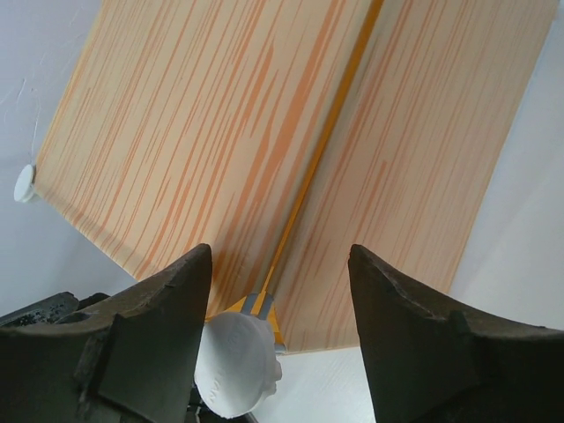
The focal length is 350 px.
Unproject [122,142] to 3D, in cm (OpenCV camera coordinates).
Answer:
(-10.5, -4.5, 22.1)

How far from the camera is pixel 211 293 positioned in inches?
5.80

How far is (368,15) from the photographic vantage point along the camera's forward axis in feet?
0.456

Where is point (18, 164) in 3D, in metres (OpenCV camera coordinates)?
(-0.336, -0.059, 0.429)

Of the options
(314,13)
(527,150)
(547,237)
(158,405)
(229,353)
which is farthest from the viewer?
(527,150)

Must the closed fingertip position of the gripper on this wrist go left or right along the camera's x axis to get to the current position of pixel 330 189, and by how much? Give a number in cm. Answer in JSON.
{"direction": "right", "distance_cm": 2.2}

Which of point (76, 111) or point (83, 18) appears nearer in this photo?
point (76, 111)

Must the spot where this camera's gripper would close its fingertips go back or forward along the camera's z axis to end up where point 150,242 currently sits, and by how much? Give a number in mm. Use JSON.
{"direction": "forward", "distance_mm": 31}

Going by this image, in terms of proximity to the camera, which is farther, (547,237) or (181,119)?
(547,237)

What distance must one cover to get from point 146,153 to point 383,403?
0.175 metres

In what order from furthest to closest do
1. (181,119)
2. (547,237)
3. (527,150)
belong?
1. (527,150)
2. (547,237)
3. (181,119)

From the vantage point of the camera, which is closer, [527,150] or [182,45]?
[182,45]

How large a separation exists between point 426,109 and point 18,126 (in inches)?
17.94

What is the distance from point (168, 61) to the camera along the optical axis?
20.9 centimetres

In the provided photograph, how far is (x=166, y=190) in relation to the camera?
182 mm

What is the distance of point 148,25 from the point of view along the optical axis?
0.236 m

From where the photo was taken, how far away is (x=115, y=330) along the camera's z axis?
0.205 feet

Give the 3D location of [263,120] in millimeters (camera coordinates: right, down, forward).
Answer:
(-10, -41, 154)

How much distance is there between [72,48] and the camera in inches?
15.85

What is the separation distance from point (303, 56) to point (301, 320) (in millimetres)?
117

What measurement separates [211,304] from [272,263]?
0.034m

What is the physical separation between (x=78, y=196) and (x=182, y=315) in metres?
0.185

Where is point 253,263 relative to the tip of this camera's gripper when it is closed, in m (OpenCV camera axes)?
(-0.011, 0.004, -0.010)

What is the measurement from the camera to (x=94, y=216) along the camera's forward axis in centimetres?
22.1

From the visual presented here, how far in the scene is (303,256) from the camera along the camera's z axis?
14.8 centimetres

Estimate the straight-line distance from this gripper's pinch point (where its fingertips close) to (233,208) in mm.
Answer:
27

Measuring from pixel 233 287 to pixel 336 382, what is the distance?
13.59 inches
